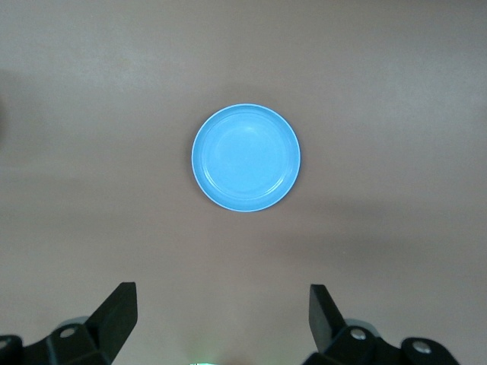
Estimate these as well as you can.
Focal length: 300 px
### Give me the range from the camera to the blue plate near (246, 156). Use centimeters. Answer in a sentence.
Relative to the camera, the blue plate near (246, 156) sits at a depth of 55.5 centimeters.

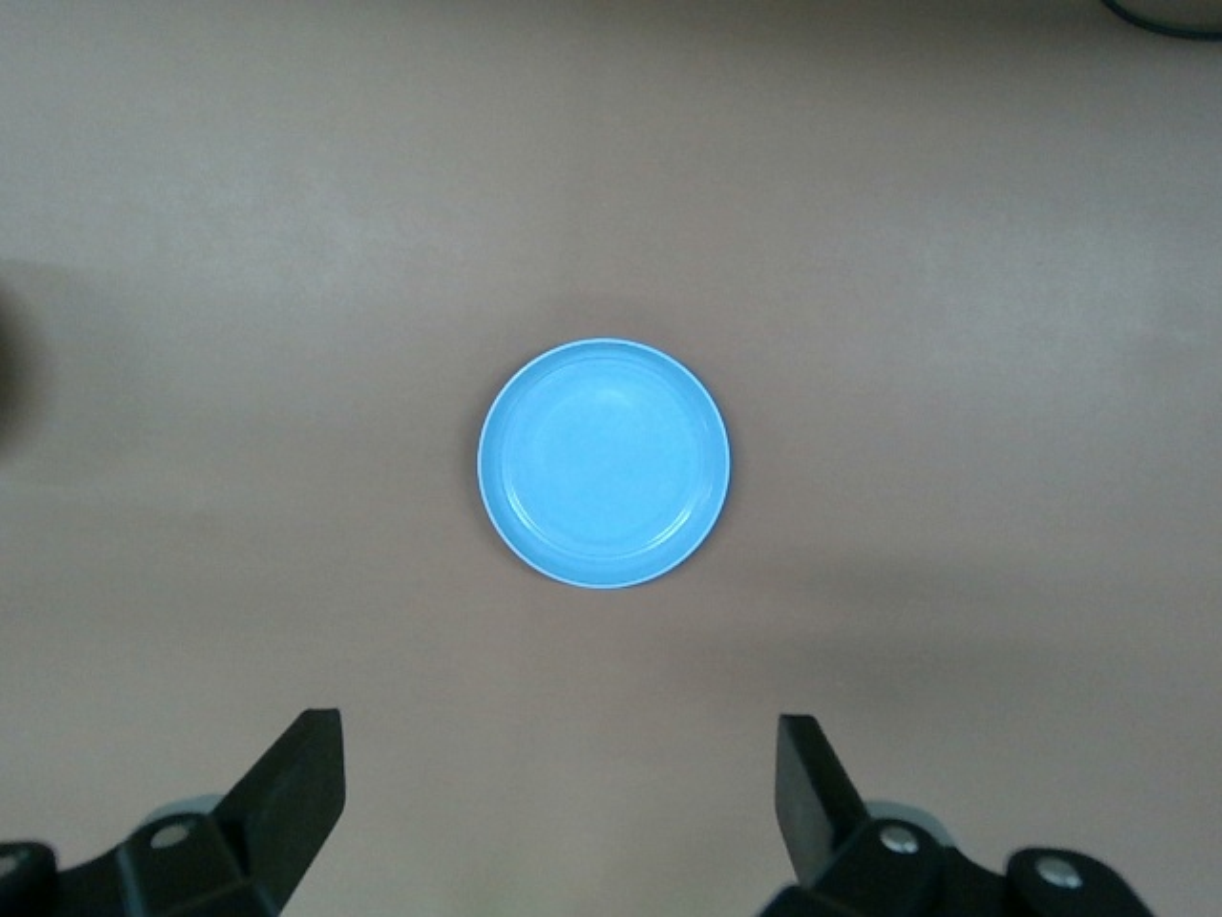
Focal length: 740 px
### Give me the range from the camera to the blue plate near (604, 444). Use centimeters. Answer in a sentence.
Relative to the camera, the blue plate near (604, 444) sits at a depth of 60.0 centimeters.

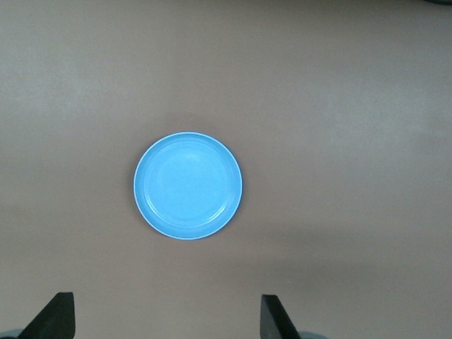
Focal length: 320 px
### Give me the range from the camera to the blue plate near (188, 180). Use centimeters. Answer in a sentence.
Relative to the camera, the blue plate near (188, 180) sits at a depth of 59.8 centimeters.

